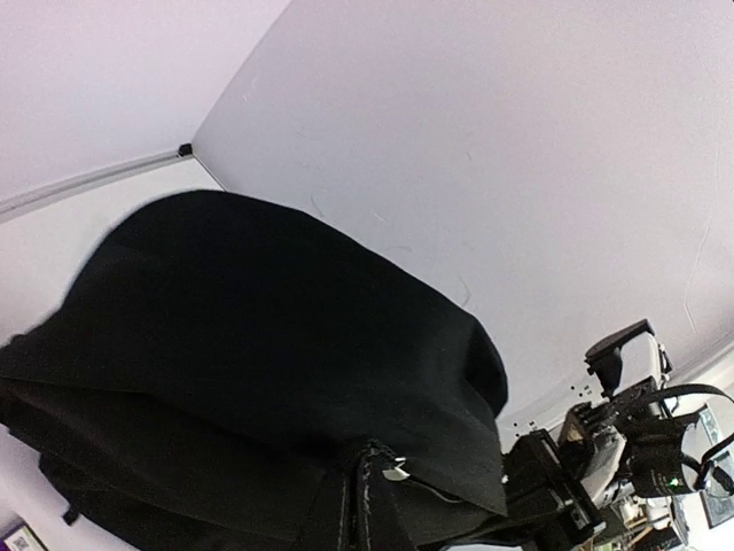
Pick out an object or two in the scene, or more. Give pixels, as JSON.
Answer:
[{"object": "dark fabric", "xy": [264, 321]}]

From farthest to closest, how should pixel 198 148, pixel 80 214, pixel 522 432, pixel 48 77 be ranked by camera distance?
pixel 198 148, pixel 522 432, pixel 80 214, pixel 48 77

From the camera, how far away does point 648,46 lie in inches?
16.99

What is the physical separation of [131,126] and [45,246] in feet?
0.828

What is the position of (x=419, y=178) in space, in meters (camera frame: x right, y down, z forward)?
(0.106, -0.155, 0.655)

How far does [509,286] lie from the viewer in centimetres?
67.7

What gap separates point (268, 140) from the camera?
71.3cm

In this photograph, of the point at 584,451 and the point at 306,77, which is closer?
the point at 584,451

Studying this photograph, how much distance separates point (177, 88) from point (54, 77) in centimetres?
25.4

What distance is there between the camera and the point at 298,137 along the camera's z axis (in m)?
0.692

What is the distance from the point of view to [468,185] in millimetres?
632

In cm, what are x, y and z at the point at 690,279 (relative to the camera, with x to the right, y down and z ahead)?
(62.3, 2.0, 54.5)

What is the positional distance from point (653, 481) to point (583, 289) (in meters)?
0.485

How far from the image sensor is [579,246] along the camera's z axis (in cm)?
60.5

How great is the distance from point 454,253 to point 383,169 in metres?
0.195

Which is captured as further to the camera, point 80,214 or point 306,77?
point 306,77

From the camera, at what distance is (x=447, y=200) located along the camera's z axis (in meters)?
0.654

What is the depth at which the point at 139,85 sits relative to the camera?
48.2 cm
